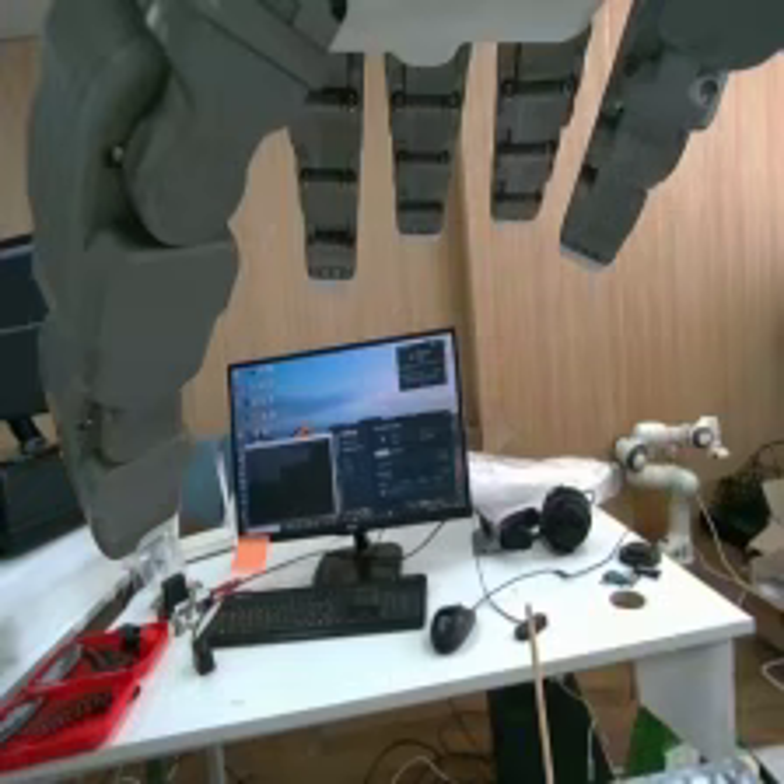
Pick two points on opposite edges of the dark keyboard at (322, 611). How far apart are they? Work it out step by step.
Real size ≈ 43.5 cm
Edge pixels: (210, 623), (426, 601)
Size in the image = √((426 − 210)² + (623 − 601)²) = 217 px
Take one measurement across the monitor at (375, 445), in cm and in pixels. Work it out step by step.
Real size ≈ 52.8 cm
Edge pixels: (236, 458), (462, 437)
Size in the image = √((462 − 236)² + (458 − 437)²) = 227 px
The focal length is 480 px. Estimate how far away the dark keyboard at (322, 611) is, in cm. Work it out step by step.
Distance = focal length × real size / size in the image = 480 × 43.5 / 217 = 96.2 cm
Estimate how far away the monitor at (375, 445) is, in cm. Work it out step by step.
Distance = focal length × real size / size in the image = 480 × 52.8 / 227 = 111.6 cm
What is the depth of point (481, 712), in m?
1.835
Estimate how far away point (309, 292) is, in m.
2.860
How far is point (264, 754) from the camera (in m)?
1.791
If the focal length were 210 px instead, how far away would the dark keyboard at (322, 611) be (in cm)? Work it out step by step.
Distance = focal length × real size / size in the image = 210 × 43.5 / 217 = 42.1 cm
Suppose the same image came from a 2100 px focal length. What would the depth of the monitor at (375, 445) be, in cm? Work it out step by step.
Distance = focal length × real size / size in the image = 2100 × 52.8 / 227 = 488.5 cm
